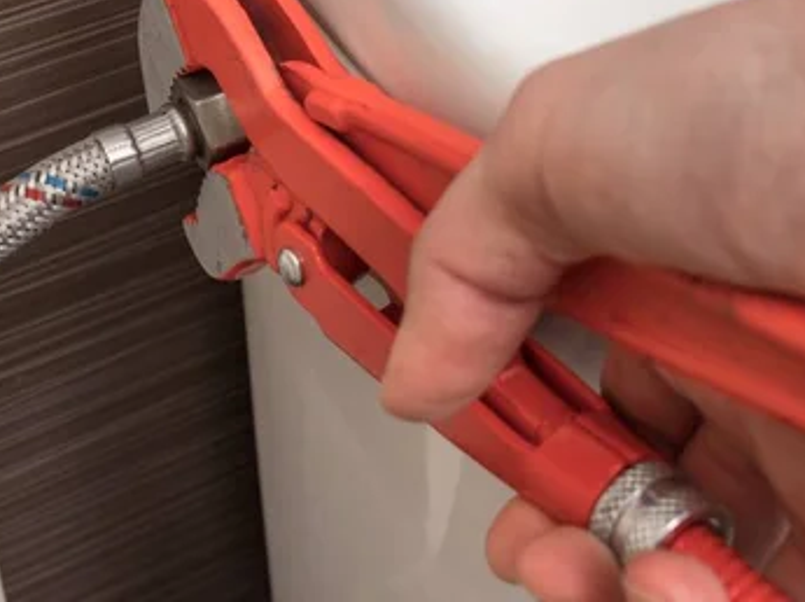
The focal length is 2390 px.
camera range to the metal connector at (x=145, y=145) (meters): 0.560
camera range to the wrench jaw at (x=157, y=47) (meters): 0.586
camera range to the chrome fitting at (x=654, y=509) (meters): 0.490
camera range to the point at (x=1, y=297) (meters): 0.696
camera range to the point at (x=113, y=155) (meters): 0.560
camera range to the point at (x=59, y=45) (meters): 0.644
